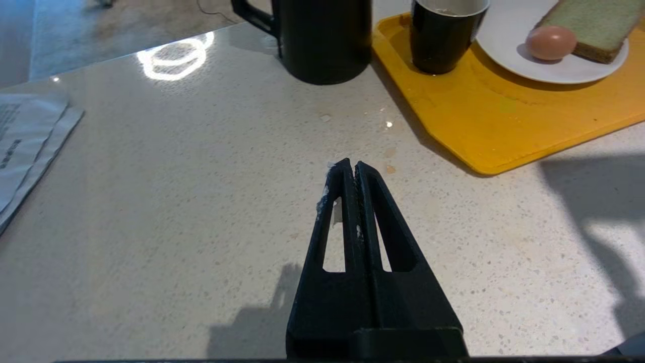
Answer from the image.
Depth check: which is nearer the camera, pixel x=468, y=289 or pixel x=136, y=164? pixel x=468, y=289
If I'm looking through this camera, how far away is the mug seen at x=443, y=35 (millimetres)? 397
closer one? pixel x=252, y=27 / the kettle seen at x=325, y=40 kettle seen at x=325, y=40
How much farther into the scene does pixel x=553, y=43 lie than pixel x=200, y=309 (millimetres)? 112
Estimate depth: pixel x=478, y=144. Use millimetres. 399
